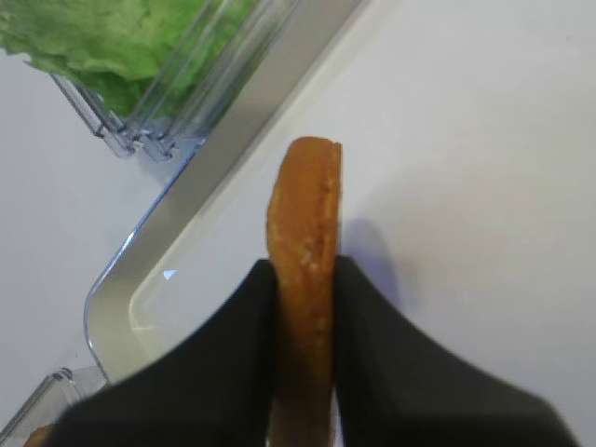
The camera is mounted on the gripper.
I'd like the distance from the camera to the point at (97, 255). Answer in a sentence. The camera is separated from the point at (97, 255) by 31 centimeters.
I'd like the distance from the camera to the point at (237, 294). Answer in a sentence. The camera is separated from the point at (237, 294) by 10 centimeters.
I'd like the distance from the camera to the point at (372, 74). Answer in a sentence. The camera is separated from the point at (372, 74) by 22 centimeters.
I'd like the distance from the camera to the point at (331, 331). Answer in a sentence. The camera is separated from the point at (331, 331) by 11 centimeters.
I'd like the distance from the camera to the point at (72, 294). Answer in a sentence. The camera is separated from the point at (72, 294) by 32 centimeters.
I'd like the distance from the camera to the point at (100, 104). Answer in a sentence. The camera is separated from the point at (100, 104) by 21 centimeters.
